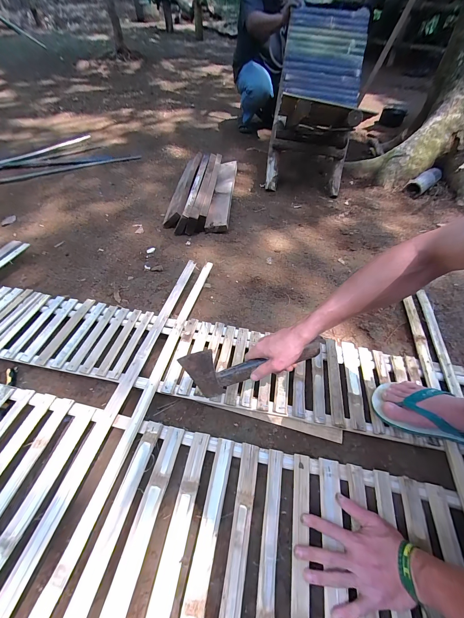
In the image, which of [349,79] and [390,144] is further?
[390,144]

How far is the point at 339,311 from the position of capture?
41.5 centimetres

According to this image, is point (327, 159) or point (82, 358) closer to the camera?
point (82, 358)

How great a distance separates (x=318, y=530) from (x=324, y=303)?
383 mm

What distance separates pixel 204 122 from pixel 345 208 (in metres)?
1.676

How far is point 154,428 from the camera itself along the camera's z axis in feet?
1.695

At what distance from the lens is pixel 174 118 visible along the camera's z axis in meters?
2.215

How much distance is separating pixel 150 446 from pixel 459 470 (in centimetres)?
61.6

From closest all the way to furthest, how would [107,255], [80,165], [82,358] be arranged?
[82,358]
[107,255]
[80,165]

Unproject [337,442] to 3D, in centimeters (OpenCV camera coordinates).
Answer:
(22.2, 28.2, 51.7)

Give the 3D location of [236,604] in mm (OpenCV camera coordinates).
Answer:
(7, 440, 364)

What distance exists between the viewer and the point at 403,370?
602 mm

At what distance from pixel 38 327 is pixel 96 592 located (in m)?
0.607

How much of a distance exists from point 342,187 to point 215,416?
1.415 m

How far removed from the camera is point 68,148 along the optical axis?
1.689 m

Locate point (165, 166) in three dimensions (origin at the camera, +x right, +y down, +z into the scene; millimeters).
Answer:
(-427, -910, 1561)

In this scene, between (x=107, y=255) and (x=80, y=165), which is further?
(x=80, y=165)

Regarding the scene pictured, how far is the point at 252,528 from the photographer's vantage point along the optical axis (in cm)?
43.6

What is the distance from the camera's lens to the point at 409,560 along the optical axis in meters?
0.359

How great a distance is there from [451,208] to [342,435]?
4.264 feet

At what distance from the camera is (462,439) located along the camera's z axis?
19.15 inches

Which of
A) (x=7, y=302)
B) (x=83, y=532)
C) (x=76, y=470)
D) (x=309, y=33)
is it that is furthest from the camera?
(x=309, y=33)

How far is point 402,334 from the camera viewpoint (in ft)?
2.266
